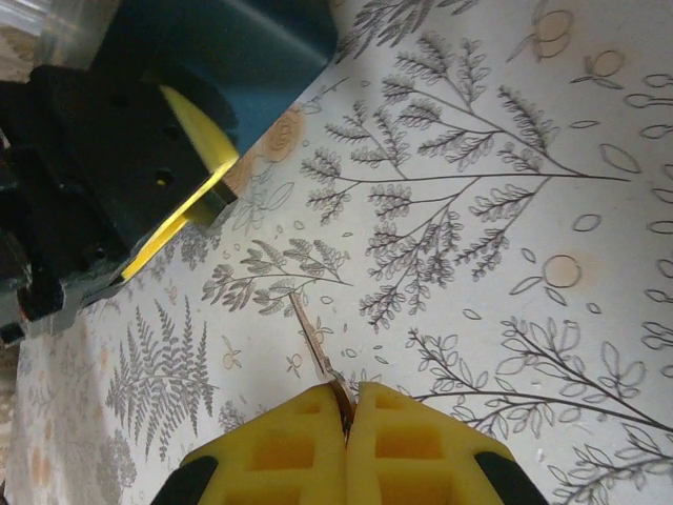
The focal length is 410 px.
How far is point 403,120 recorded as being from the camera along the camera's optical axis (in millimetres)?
148

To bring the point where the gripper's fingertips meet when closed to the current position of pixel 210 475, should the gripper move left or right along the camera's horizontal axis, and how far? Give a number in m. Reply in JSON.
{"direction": "left", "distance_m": 0.020}

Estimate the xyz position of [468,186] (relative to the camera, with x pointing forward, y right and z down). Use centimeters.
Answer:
(12.8, 4.0, -2.0)

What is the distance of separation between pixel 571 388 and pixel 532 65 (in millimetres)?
90

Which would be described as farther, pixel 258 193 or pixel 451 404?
pixel 258 193

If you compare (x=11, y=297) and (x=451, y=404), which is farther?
(x=451, y=404)

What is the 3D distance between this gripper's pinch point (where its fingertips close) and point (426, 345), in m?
0.048

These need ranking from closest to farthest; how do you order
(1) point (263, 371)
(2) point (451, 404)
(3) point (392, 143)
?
(2) point (451, 404)
(3) point (392, 143)
(1) point (263, 371)

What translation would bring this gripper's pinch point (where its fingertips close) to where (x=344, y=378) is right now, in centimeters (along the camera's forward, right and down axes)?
(6.1, 0.1, 1.2)

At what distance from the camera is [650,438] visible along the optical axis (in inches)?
3.60

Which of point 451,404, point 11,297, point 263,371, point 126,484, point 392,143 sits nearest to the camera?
point 11,297

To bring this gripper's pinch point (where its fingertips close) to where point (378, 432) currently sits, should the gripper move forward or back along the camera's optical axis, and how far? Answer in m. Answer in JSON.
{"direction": "back", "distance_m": 0.023}

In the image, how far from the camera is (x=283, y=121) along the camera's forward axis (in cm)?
19.7

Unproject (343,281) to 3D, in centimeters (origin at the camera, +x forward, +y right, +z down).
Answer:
(16.0, 0.1, 1.1)

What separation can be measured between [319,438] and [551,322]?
0.072 meters

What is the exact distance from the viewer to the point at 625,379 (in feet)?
0.314

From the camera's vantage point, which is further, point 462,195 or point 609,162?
point 462,195

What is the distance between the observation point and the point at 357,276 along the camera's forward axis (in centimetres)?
15.5

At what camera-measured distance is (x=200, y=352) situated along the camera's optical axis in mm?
227

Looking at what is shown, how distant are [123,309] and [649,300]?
321 millimetres

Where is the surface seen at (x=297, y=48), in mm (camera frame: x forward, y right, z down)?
(148, -15, -74)

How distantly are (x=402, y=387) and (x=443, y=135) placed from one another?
0.279ft

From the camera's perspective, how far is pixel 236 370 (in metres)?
0.202

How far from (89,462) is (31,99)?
0.318m

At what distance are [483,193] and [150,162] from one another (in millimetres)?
104

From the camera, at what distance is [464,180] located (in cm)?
12.9

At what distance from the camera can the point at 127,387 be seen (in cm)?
29.0
